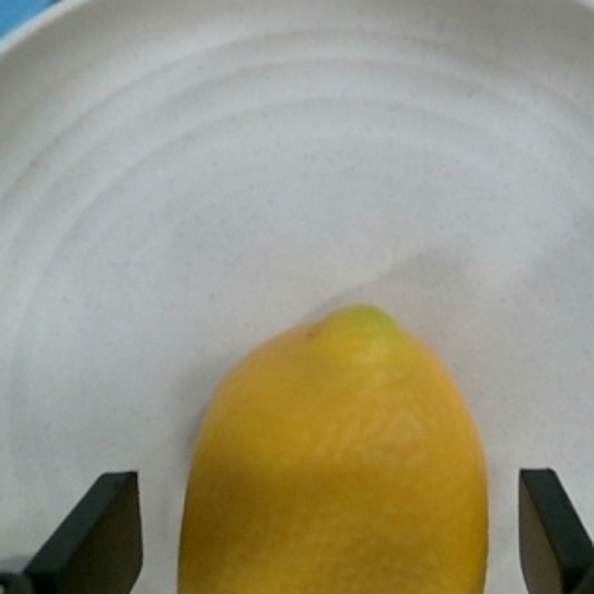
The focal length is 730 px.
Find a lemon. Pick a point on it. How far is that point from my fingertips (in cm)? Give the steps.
Where the fingertips would meet: at (329, 489), depth ~ 16.4 cm
Lemon: at (337, 527), depth ~ 12.8 cm
Forward = object depth - fingertip depth = 12.8 - 16.4 = -3.6 cm
Right of the fingertips ~ 0.4 cm
Down from the fingertips ~ -0.6 cm
Total distance = sqrt(forward**2 + right**2 + down**2) = sqrt((-3.6)**2 + 0.4**2 + (-0.6)**2) = 3.7 cm
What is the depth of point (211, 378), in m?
0.166
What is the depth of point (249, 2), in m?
0.138
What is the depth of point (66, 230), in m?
0.153
